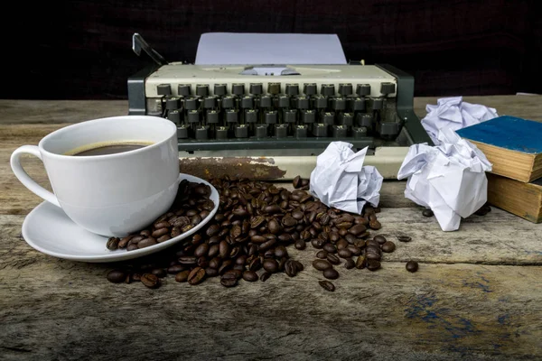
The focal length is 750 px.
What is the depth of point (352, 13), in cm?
113.6
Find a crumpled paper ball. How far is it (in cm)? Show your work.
Position in the image: (446, 178)
Edge pixels: (426, 143), (469, 215)
Span in pixels = sqrt((469 - 426)**2 + (215 - 143)**2) = 84 px
Actual span ~ 7.1 cm
Depth = focal length * actual span / span in pixels = 750 * 7.1 / 84 = 63.4 cm
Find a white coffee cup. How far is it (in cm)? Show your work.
Position in the image: (108, 175)
Edge pixels: (14, 173), (177, 171)
Span in pixels = sqrt((177 - 14)**2 + (173 - 171)**2) = 163 px
Actual span ~ 12.4 cm
Depth = focal length * actual span / span in pixels = 750 * 12.4 / 163 = 57.1 cm
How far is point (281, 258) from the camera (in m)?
0.590
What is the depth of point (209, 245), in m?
0.593
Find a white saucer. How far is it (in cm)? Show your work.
Position in the image: (86, 243)
Edge pixels: (24, 239), (212, 217)
Span in pixels = sqrt((212 - 24)**2 + (239 - 217)**2) = 189 px
Actual span ~ 14.7 cm
Depth = focal length * actual span / span in pixels = 750 * 14.7 / 189 = 58.3 cm
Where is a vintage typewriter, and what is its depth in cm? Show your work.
Position in the image: (279, 113)
Edge pixels: (130, 105), (420, 124)
Span in pixels = sqrt((420 - 130)**2 + (124 - 105)**2) = 291 px
Actual span ~ 30.9 cm
Depth = focal length * actual span / span in pixels = 750 * 30.9 / 291 = 79.6 cm
